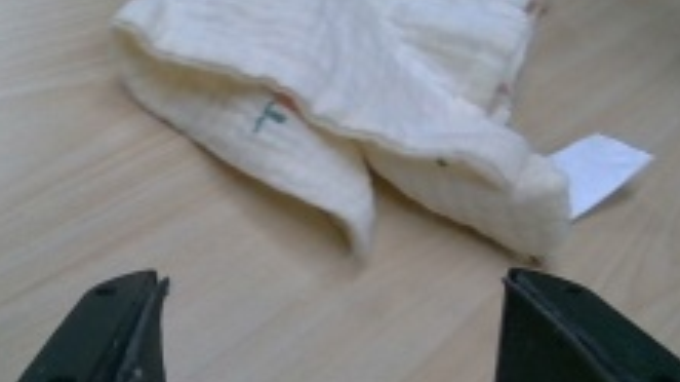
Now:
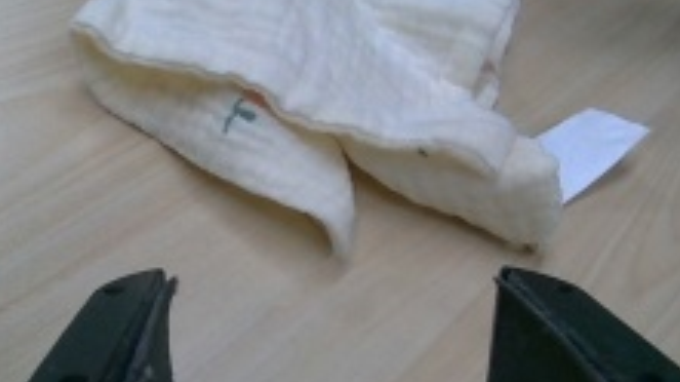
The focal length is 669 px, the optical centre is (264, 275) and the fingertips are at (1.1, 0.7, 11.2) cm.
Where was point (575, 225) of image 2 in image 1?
[580, 243]
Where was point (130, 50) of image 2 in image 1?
[169, 49]
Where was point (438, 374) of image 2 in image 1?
[446, 373]
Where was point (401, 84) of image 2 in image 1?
[421, 99]
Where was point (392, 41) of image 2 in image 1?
[413, 58]
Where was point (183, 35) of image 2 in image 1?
[219, 38]
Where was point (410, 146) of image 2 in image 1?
[431, 155]
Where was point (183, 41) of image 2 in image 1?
[219, 44]
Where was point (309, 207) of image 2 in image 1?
[333, 207]
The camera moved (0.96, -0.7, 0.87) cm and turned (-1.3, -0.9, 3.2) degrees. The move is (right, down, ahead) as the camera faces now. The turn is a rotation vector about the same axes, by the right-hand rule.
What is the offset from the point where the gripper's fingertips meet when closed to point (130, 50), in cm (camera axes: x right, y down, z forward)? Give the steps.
Same point in image 1: (169, 49)
Lens distortion: small
Without the rotation = (169, 49) rotated by (1.3, 0.9, -3.2) degrees = (166, 38)
Parallax in x = 166 - 130 = 36 px
Pixels from centre = 166 - 264 = -98 px
Depth = (focal length * move right - pixels from centre * move ahead) / parallax = (669 * 0.96 - (-98) * 0.87) / 36 = (642.24 - (-85.26)) / 36 = 727.5 / 36 = 20.2 cm
Right of the camera = (x - centre x) * depth / focal length = (130 - 264) * 20.2 / 669 = -4.0 cm
Down from the camera = (y - centre y) * depth / focal length = (50 - 275) * 20.2 / 669 = -6.8 cm
From the fingertips = (right, down, depth) - fingertips = (-4.0, -6.8, 20.2) - (1.1, 0.7, 11.2) = (-5.1, -7.5, 9.0) cm
Between the fingers? no
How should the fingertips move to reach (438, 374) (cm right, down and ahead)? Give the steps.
Same point in image 1: (446, 373)
Lens distortion: small
Without the rotation = (446, 373) rotated by (1.3, 0.9, -3.2) degrees = (462, 347)
Parallax in y = 347 - 374 = -27 px
Pixels from centre = 347 - 275 = 72 px
Depth = (focal length * move down - pixels from centre * move ahead) / parallax = (669 * (-0.7) - 72 * 0.87) / (-27) = (-468.3 - 62.64) / (-27) = -530.94 / (-27) = 19.7 cm
Right of the camera = (x - centre x) * depth / focal length = (438 - 264) * 19.7 / 669 = 5.1 cm
Down from the camera = (y - centre y) * depth / focal length = (374 - 275) * 19.7 / 669 = 2.9 cm
From the fingertips = (right, down, depth) - fingertips = (5.1, 2.9, 19.7) - (1.1, 0.7, 11.2) = (4.0, 2.2, 8.5) cm
Between the fingers? no
